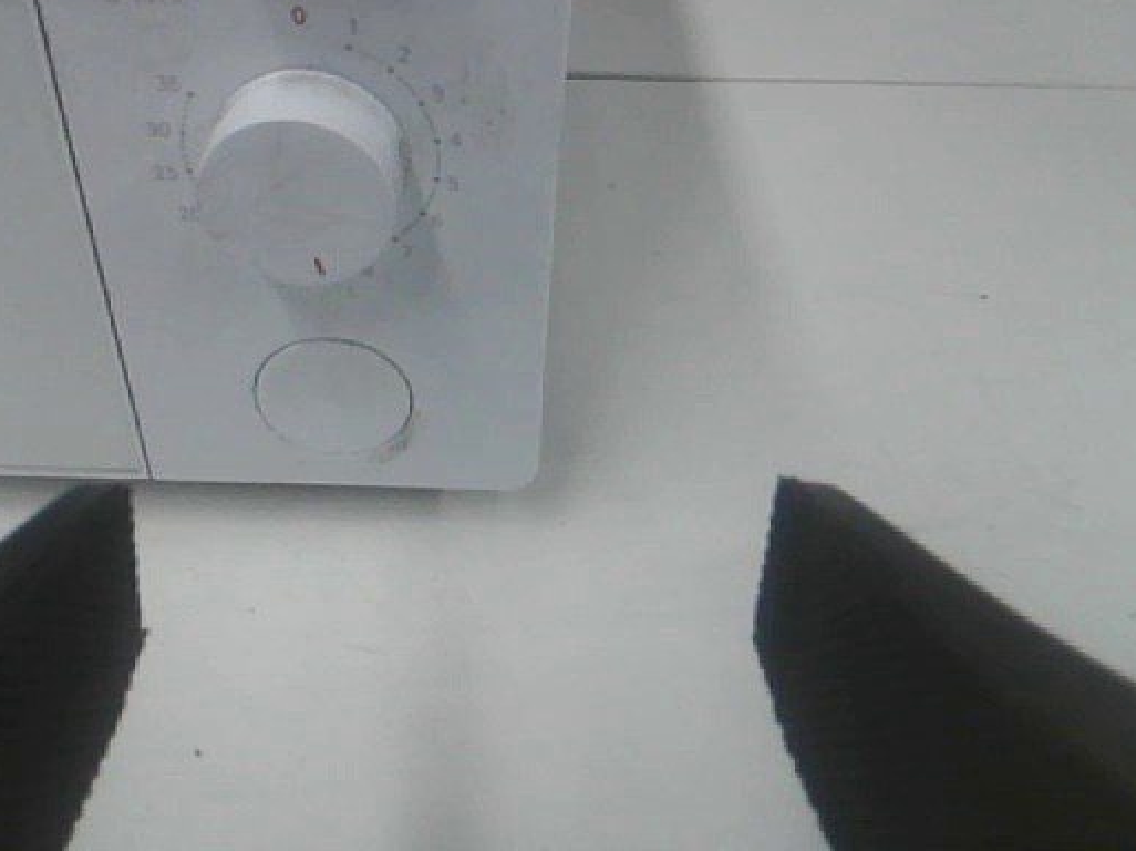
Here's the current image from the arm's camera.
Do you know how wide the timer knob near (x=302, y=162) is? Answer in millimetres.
My estimate is 36 millimetres.
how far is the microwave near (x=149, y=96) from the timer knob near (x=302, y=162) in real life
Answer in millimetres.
Best guess: 36 millimetres.
